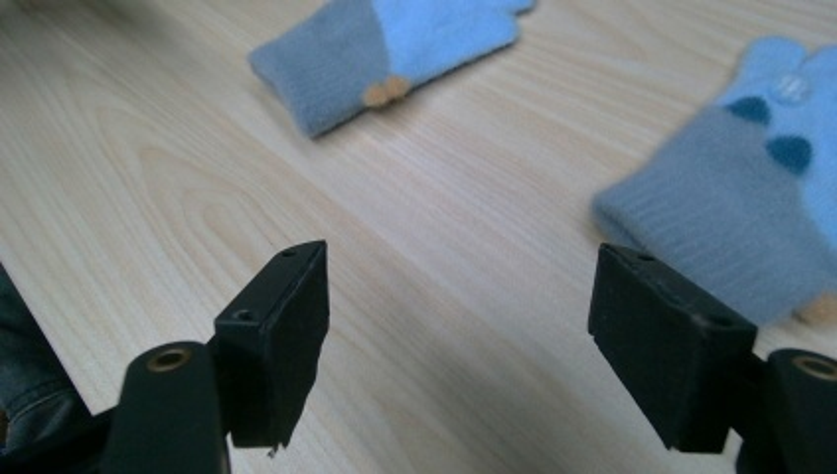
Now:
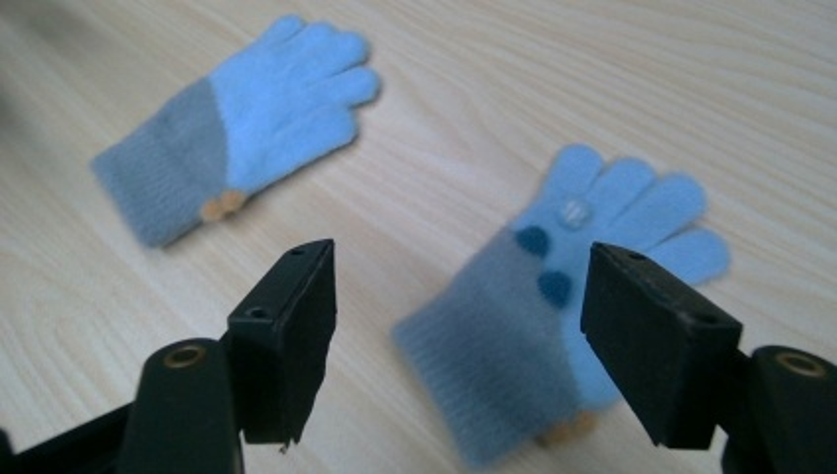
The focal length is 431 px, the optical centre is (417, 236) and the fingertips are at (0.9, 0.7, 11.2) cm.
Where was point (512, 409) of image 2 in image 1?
[755, 279]
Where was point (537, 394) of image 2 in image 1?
[788, 261]
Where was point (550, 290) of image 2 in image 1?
[786, 153]
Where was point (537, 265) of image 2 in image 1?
[762, 133]
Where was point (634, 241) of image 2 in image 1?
out of view
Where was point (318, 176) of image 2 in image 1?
[478, 75]
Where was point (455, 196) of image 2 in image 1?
[633, 90]
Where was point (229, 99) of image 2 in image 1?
[386, 4]
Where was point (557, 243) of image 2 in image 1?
[778, 116]
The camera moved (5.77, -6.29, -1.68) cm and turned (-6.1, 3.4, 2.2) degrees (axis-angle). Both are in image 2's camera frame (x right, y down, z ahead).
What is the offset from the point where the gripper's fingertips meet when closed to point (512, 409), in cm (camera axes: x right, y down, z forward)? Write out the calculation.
In image 1: (755, 279)
Lens distortion: small
With the camera's turn undone = (755, 279) rotated by (6.1, -3.4, -2.2) degrees = (715, 220)
Disparity in x = 715 − 512 = 203 px
Pixels from centre = 715 − 417 = 298 px
Depth = (focal length × move right − pixels from centre × move ahead) ÷ disparity = (431 × 5.77 − 298 × (-1.68)) ÷ 203 = (2486.87 − (-500.64)) ÷ 203 = 2987.51 ÷ 203 = 14.7 cm
Right of the camera = (x − centre x) × depth ÷ focal length = (512 − 417) × 14.7 ÷ 431 = 3.2 cm
Down from the camera = (y − centre y) × depth ÷ focal length = (409 − 236) × 14.7 ÷ 431 = 5.9 cm
Offset = (right, down, depth) − fingertips = (3.2, 5.9, 14.7) − (0.9, 0.7, 11.2) = (2.3, 5.2, 3.5) cm
If I closed now, would that point be between the fingertips? no
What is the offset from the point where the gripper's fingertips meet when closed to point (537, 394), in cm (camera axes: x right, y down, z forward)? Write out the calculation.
In image 1: (788, 261)
Lens distortion: small
With the camera's turn undone = (788, 261) rotated by (6.1, -3.4, -2.2) degrees = (746, 202)
Disparity in x = 746 − 537 = 209 px
Pixels from centre = 746 − 417 = 329 px
Depth = (focal length × move right − pixels from centre × move ahead) ÷ disparity = (431 × 5.77 − 329 × (-1.68)) ÷ 209 = (2486.87 − (-552.72)) ÷ 209 = 3039.59 ÷ 209 = 14.5 cm
Right of the camera = (x − centre x) × depth ÷ focal length = (537 − 417) × 14.5 ÷ 431 = 4.0 cm
Down from the camera = (y − centre y) × depth ÷ focal length = (394 − 236) × 14.5 ÷ 431 = 5.3 cm
Offset = (right, down, depth) − fingertips = (4.0, 5.3, 14.5) − (0.9, 0.7, 11.2) = (3.1, 4.6, 3.3) cm
If I closed now, would that point be between the fingertips? no
